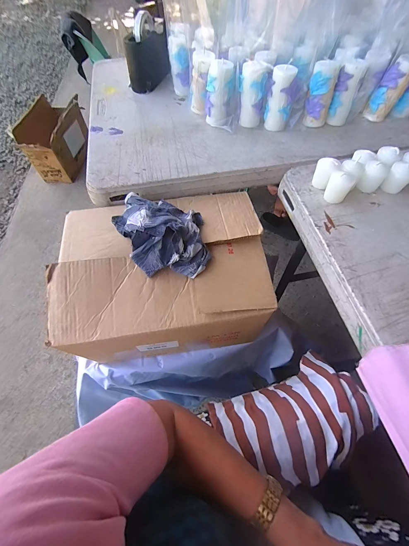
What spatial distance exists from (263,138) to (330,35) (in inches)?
11.02

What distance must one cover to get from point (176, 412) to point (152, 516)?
107 millimetres

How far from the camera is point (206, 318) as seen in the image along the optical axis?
0.394 meters

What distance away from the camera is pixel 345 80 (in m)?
0.517

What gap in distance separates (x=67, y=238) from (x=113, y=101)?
0.422 metres

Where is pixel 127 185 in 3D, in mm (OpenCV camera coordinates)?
(-146, -165, 480)

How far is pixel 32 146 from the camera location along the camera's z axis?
1.380 m

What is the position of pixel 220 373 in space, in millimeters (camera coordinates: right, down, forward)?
(47, 289, 726)

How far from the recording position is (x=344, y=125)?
1.916ft

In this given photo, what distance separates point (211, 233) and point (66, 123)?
60.32 inches

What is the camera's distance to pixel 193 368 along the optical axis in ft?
1.992

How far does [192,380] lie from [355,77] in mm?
821

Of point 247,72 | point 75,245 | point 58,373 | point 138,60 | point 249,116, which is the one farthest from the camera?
point 58,373

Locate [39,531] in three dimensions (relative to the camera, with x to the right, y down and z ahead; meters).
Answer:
(-0.080, 0.126, 0.124)

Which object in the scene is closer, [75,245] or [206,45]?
[75,245]

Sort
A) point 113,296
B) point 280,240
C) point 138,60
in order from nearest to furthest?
1. point 113,296
2. point 138,60
3. point 280,240

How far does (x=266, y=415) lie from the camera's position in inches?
15.04

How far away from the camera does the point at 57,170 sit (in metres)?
1.581

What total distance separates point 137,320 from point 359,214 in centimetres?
40.5

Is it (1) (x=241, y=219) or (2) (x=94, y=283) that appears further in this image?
(1) (x=241, y=219)

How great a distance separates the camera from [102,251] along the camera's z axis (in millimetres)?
448

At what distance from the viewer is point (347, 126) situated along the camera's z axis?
0.582 meters
